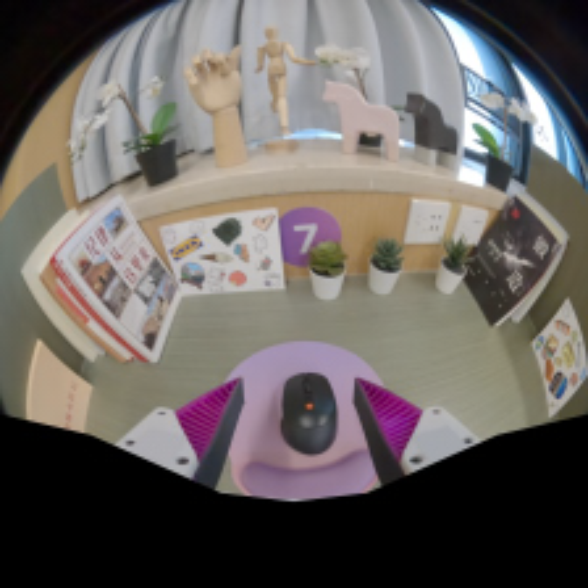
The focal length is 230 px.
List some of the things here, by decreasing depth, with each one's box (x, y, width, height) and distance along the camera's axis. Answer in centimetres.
1. purple round sticker: [281, 207, 60, 61], 36.7 cm
2. small potted succulent: [368, 239, 36, 55], 36.0 cm
3. small potted succulent: [436, 236, 36, 58], 35.4 cm
4. small potted succulent: [310, 242, 36, 57], 35.2 cm
5. white wall socket: [404, 200, 48, 44], 35.0 cm
6. white wall socket: [454, 205, 34, 42], 33.9 cm
7. pink horse figurine: [323, 81, 76, 79], 29.7 cm
8. white orchid in pot: [68, 76, 110, 110], 29.4 cm
9. book: [50, 197, 131, 165], 25.0 cm
10. black computer mouse: [281, 373, 58, 81], 21.8 cm

